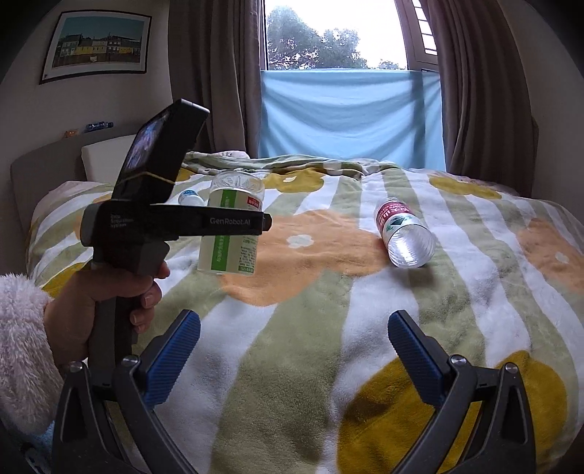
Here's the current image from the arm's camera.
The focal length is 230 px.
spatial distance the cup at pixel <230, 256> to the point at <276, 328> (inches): 3.1
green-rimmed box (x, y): no green-rimmed box in this image
